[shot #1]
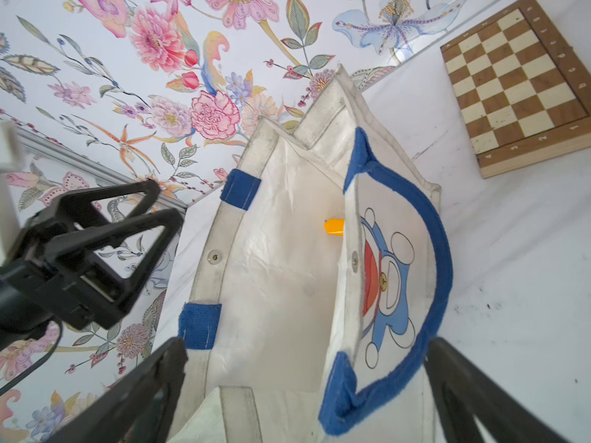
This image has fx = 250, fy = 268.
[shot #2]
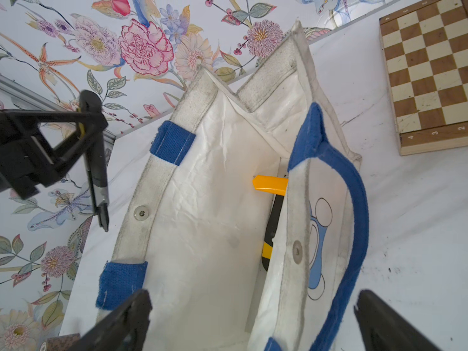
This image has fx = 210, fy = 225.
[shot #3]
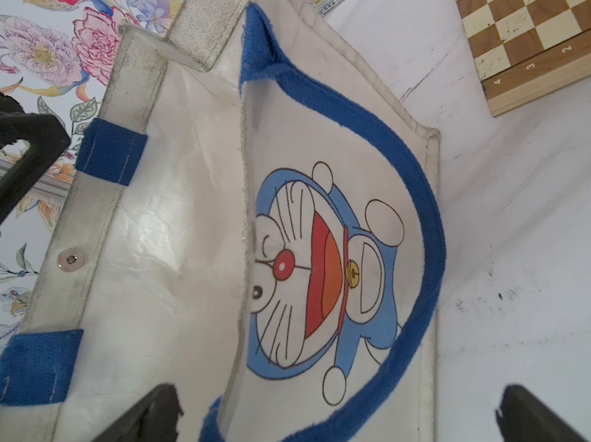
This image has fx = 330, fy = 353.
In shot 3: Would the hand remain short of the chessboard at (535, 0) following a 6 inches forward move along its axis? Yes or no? Yes.
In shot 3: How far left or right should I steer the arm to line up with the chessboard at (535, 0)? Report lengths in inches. Right: 6.7 inches.
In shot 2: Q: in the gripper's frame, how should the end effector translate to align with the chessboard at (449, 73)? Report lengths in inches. Right: 10.6 inches / up: 3.2 inches.
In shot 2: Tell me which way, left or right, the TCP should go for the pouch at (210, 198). Left.
